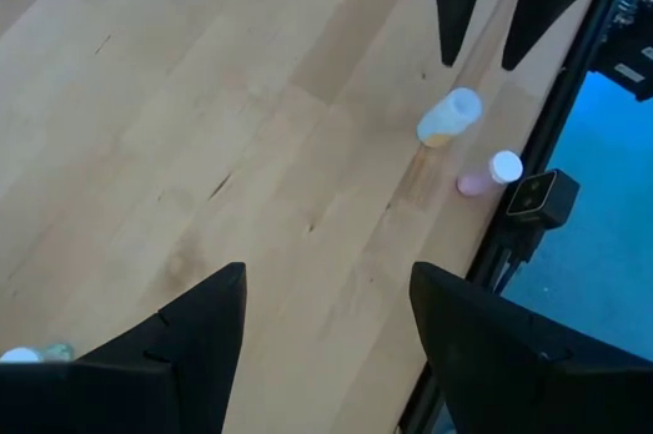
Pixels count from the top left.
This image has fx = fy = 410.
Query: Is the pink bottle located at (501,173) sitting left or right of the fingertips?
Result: right
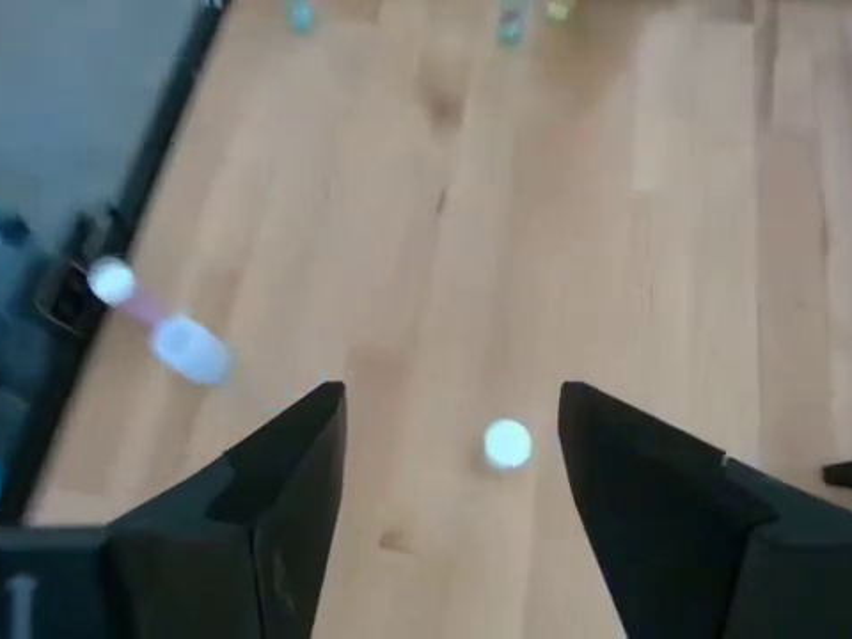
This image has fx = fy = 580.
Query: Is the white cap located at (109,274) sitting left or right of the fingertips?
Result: left
